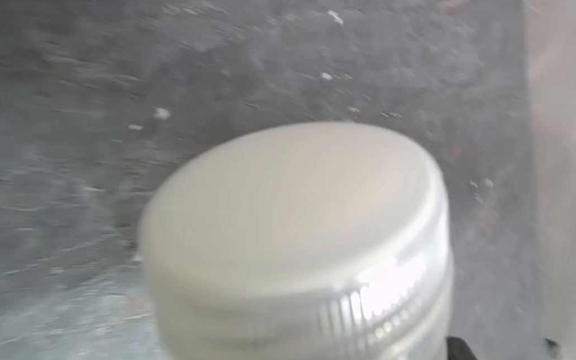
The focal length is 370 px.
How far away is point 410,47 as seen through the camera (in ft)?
1.26

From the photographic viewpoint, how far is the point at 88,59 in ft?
0.70

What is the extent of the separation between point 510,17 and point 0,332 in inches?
26.84

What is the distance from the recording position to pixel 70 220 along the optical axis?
0.21 metres

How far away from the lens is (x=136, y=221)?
9.05 inches

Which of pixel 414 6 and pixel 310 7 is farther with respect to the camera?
pixel 414 6

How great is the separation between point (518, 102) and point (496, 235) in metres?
0.22

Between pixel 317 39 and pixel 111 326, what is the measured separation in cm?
23.1

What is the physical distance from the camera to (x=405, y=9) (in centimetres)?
37.7

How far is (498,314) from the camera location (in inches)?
19.91

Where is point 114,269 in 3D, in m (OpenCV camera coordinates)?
(-0.090, 0.044, 0.225)

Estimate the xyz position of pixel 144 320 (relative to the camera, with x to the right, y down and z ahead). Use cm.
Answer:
(-7.8, 7.3, 23.4)

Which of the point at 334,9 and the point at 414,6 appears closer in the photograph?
the point at 334,9

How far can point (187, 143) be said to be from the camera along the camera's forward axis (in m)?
0.24

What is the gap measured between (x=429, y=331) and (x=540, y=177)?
707mm

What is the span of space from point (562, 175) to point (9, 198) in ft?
2.47

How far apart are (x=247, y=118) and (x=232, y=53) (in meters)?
0.04

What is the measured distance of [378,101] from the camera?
0.35 m

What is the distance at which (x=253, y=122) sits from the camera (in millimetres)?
272

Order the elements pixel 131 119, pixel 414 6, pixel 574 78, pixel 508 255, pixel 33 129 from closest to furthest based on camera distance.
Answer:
pixel 33 129
pixel 131 119
pixel 414 6
pixel 508 255
pixel 574 78

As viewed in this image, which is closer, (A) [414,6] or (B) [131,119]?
(B) [131,119]

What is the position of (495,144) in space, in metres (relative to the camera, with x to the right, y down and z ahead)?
(0.306, -0.049, 0.507)

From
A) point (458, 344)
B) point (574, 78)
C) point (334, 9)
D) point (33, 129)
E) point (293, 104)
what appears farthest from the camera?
point (574, 78)
